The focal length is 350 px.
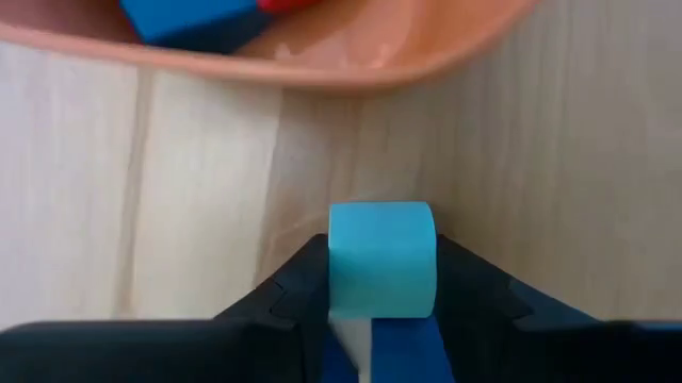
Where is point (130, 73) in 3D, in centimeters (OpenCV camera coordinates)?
(-6.9, -3.9, 11.1)

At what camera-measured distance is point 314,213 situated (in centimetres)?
11.4

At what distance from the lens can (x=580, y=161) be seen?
4.37 inches

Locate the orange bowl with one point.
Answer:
[321,53]

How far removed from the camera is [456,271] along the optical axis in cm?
7.9

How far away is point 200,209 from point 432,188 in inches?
3.01

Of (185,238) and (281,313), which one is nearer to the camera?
(281,313)

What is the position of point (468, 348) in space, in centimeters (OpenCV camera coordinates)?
(2.7, 3.3, 7.4)

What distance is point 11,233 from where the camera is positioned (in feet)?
0.38

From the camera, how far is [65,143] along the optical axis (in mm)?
113

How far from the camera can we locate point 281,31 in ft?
0.35

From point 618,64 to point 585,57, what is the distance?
1.1 cm

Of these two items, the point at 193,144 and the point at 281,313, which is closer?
the point at 281,313

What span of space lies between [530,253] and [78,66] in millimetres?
160

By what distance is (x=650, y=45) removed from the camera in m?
0.11

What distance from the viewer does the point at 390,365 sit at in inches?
4.11

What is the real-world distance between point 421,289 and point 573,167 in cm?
6.6
